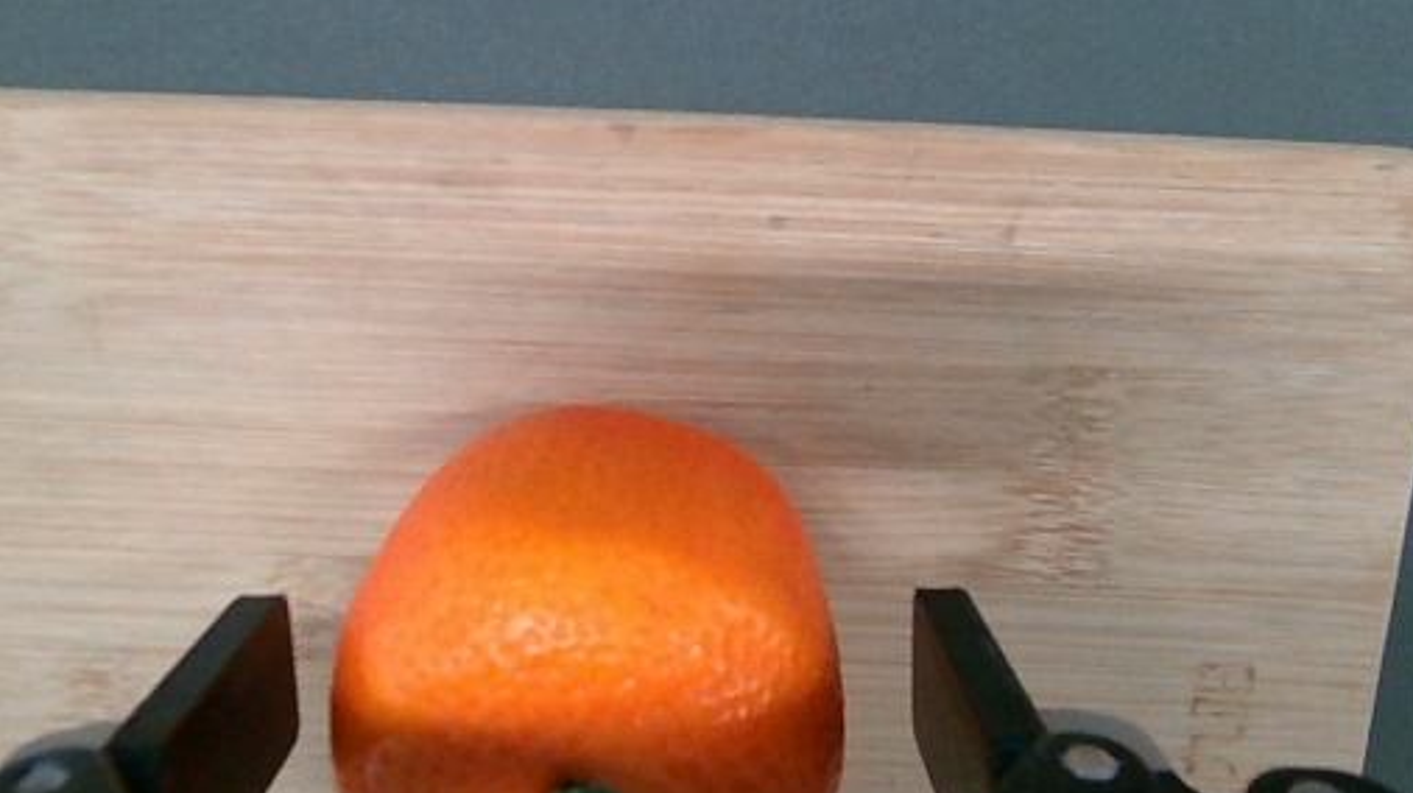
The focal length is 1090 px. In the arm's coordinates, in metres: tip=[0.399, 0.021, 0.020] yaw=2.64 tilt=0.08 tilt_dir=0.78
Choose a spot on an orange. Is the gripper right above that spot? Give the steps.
Orange: pixel (582, 635)
Spot straight below the gripper: (608, 663)
Offset right in the picture ≈ 0.001 m
Offset up in the picture ≈ 0.027 m
Picture right, in the arm's axes = (cos(yaw), sin(yaw)) = (cos(2.64), sin(2.64)) = (-0.877, 0.481)
Picture up, in the arm's axes = (-sin(yaw), cos(yaw)) = (-0.481, -0.877)
Move = offset right * picture right + offset up * picture up = 0.001 * (-0.877, 0.481) + 0.027 * (-0.481, -0.877) = (-0.014, -0.023) m
Goal = tip + move = (0.399, 0.021) + (-0.014, -0.023) = (0.385, -0.002) m
Length of the move = sqrt((-0.014)^2 + (-0.023)^2) = 0.027 m
Lined up (within 0.02 m)? 0.027 >= 0.02, so no
